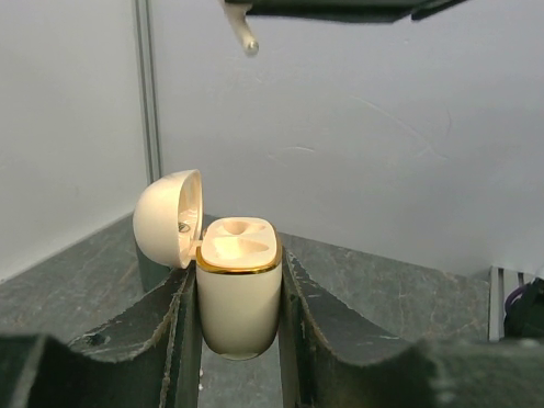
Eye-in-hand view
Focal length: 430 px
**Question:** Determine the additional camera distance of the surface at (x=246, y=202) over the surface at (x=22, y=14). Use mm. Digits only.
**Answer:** 279

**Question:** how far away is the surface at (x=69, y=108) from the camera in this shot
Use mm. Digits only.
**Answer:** 769

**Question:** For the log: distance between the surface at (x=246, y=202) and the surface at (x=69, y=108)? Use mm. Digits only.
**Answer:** 395

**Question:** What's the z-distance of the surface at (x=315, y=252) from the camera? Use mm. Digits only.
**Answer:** 798

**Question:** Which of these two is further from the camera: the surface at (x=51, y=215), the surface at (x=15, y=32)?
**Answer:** surface at (x=51, y=215)

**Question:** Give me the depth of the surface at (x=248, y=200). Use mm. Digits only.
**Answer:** 927

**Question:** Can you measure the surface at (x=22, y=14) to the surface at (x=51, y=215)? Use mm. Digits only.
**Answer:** 344

